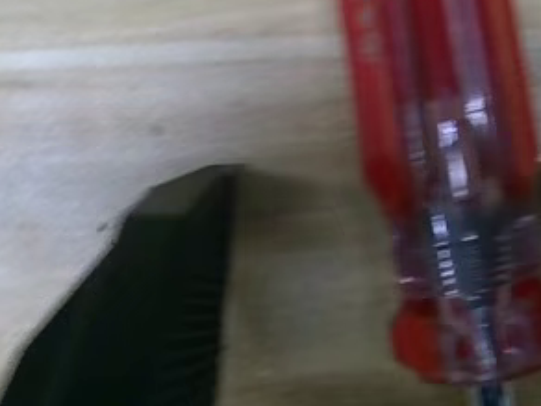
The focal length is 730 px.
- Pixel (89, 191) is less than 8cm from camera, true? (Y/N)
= N
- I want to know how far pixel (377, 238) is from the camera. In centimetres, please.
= 10.8
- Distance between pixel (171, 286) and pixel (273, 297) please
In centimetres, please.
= 3.3
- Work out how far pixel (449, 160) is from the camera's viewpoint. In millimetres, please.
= 91
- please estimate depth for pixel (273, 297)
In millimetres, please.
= 109
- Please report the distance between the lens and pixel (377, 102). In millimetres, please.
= 93
